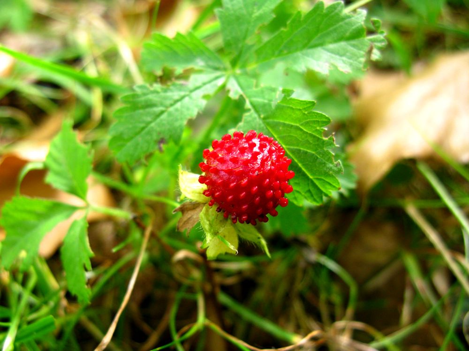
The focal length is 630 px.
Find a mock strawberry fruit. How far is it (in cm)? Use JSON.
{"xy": [246, 176], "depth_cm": 7.7}
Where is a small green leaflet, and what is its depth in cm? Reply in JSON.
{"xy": [300, 145], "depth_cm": 8.4}
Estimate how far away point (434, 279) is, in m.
0.118
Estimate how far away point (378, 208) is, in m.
0.126
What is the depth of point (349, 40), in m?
0.089
